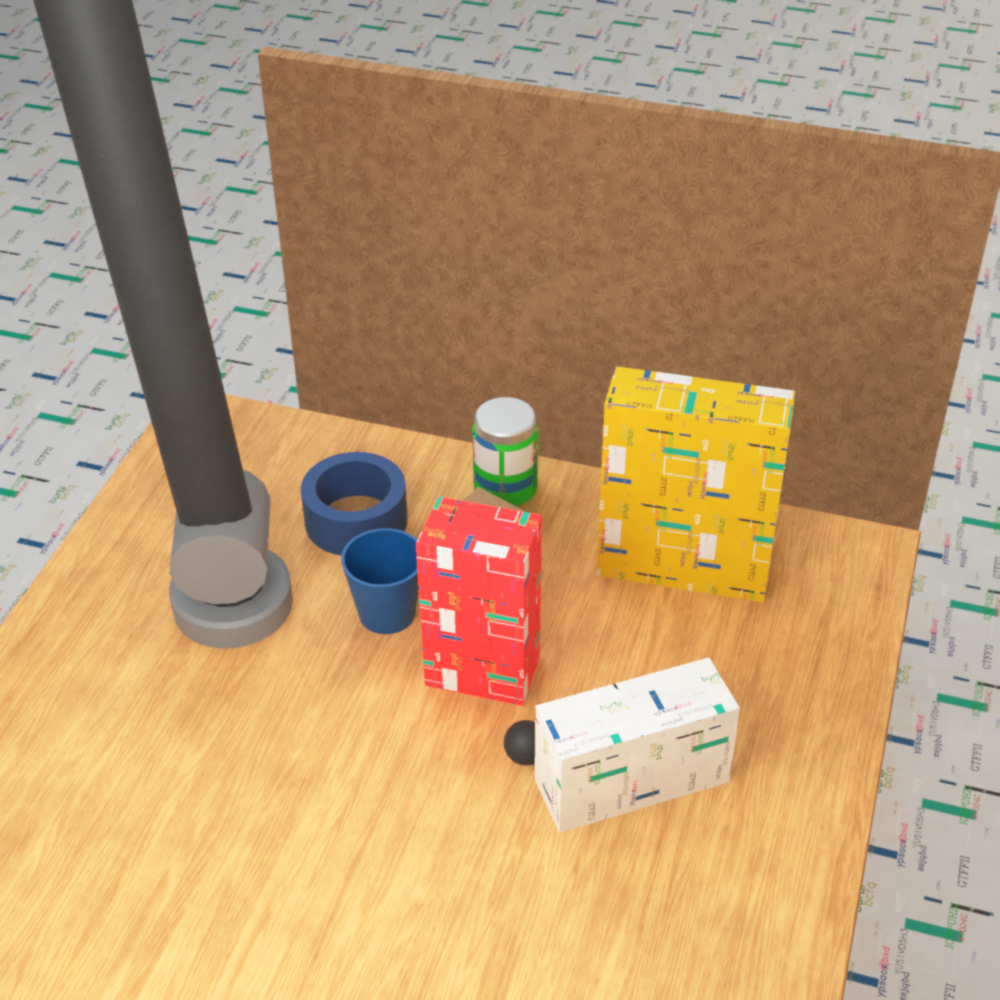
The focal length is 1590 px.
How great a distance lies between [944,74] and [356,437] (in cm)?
250.7

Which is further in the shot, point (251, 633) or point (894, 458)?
point (894, 458)

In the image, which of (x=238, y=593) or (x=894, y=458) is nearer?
(x=238, y=593)

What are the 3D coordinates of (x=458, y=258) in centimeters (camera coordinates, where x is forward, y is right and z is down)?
(196.2, -5.1, -29.8)

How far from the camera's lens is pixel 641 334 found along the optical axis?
1.95 meters

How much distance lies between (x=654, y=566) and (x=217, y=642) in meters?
0.42

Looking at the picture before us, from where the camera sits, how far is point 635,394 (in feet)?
4.69

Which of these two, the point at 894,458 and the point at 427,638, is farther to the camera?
the point at 894,458

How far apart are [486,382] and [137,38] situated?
989 mm

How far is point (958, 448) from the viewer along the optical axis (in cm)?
273.2

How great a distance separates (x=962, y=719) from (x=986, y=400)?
29.81 inches

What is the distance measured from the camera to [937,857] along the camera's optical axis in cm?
211.5

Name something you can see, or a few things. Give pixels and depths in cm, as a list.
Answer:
- box (480, 599): 136.7 cm

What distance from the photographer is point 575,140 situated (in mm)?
1803

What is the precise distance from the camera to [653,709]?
131.3 cm

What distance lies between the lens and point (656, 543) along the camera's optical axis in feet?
4.99

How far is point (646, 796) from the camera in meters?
1.35

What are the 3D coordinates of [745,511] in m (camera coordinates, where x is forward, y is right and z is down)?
(1.468, 0.227, 0.011)
